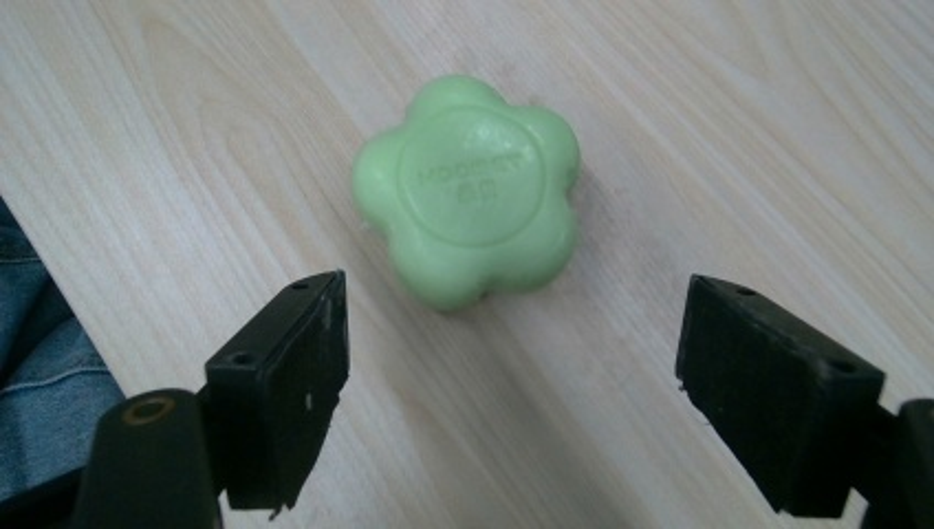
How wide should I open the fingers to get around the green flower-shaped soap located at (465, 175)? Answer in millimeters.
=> 59 millimeters
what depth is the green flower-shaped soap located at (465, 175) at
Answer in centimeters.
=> 12.5 centimeters
